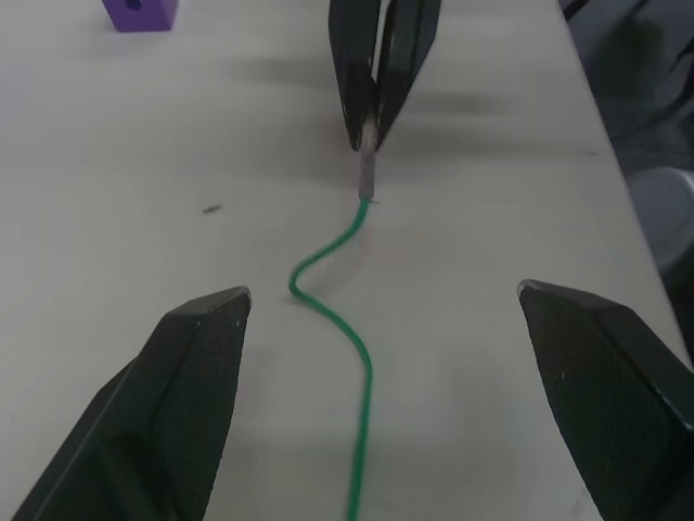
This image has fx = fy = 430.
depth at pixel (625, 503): 66 millimeters
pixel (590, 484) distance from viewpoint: 74 millimeters
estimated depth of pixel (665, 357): 64 millimeters
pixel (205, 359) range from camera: 73 millimeters
